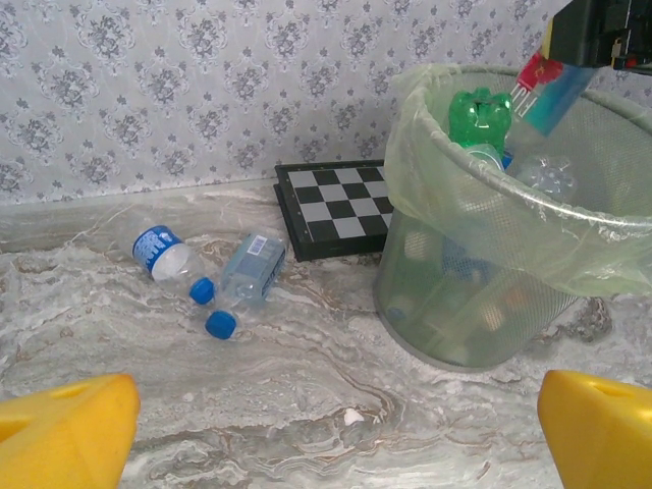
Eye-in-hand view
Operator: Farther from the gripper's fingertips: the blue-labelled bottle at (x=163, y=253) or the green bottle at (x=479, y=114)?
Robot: The blue-labelled bottle
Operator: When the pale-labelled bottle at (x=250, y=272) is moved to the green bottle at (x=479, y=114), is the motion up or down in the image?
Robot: Up
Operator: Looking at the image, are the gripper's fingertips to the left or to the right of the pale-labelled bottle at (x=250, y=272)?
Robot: Right
